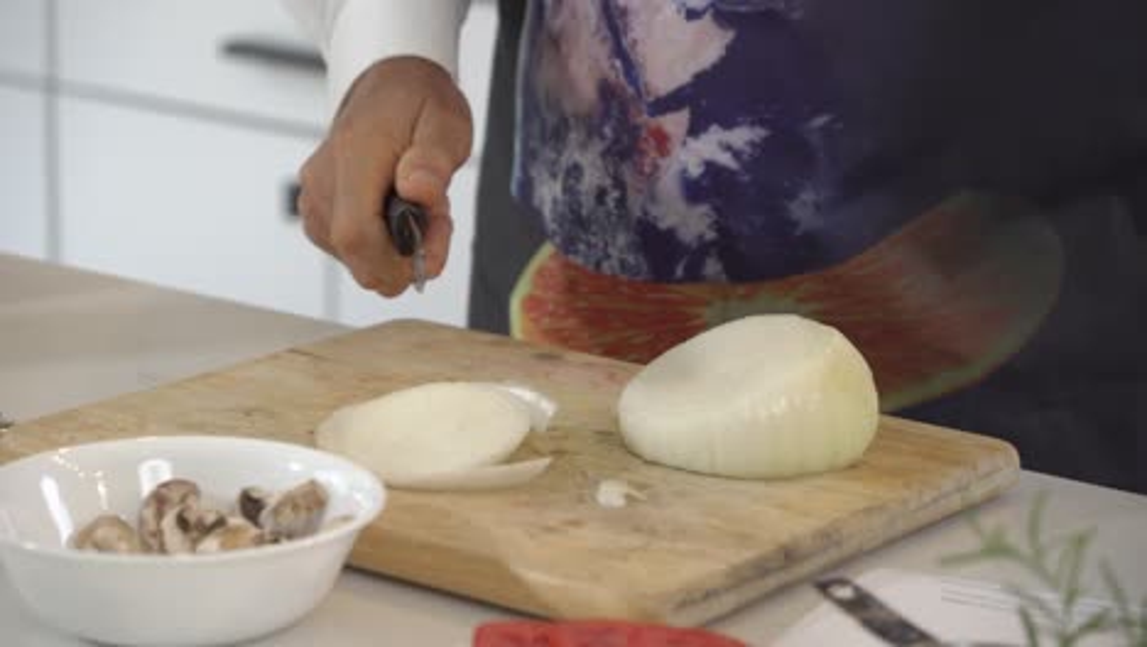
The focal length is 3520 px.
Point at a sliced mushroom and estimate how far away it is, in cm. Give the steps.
Pixel: (162, 508)
Endpoints: (143, 545), (185, 479)
Apparent span = sqrt((185 - 143)^2 + (545 - 479)^2) = 78 px
Physical span ≈ 2.9 cm
Depth = focal length * physical span / apparent span = 3520 * 2.9 / 78 = 130.9 cm
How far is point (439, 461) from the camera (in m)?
1.436
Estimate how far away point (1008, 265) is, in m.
1.748
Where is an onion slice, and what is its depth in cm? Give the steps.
Pixel: (442, 435)
Endpoints: (317, 439), (545, 427)
Apparent span = sqrt((545 - 317)^2 + (439 - 427)^2) = 228 px
Physical span ≈ 9.5 cm
Depth = focal length * physical span / apparent span = 3520 * 9.5 / 228 = 146.7 cm
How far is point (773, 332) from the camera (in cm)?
152.9
